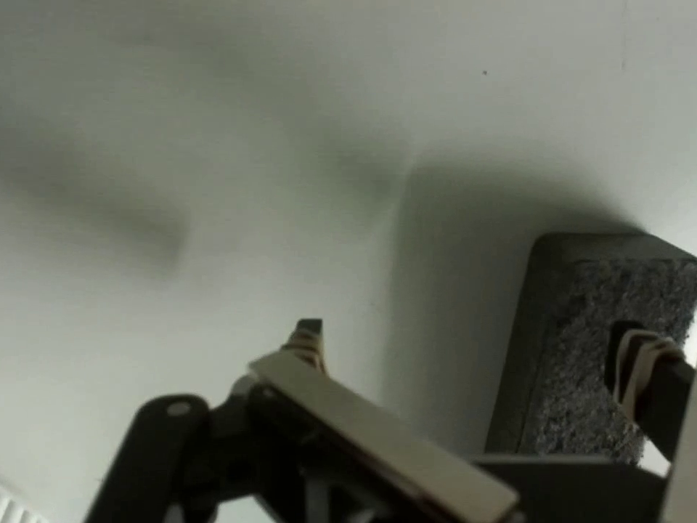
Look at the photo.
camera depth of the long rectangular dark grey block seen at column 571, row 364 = 17 cm
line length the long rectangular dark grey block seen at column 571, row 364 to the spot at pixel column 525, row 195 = 6 cm
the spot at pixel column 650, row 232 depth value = 19 cm
